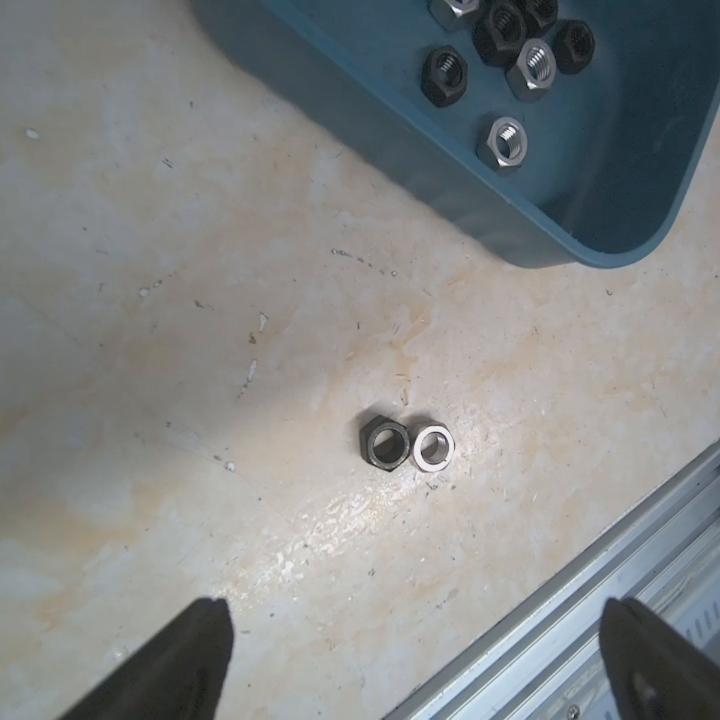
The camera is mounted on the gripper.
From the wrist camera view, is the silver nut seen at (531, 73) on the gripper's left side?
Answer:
No
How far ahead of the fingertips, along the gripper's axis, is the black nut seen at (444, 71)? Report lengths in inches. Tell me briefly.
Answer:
The black nut seen at (444, 71): 7.3 inches.
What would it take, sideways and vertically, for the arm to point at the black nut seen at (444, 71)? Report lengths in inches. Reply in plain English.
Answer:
0.8 inches right and 5.0 inches up in the end effector's frame.
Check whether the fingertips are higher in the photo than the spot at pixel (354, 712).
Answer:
Yes.
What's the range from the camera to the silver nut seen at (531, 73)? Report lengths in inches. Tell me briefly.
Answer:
8.8 inches or so.
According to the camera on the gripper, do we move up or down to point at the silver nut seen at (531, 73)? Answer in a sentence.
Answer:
Move up in the image.
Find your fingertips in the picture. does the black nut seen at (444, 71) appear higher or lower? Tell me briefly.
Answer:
In the picture, the black nut seen at (444, 71) appears higher than the fingertips.
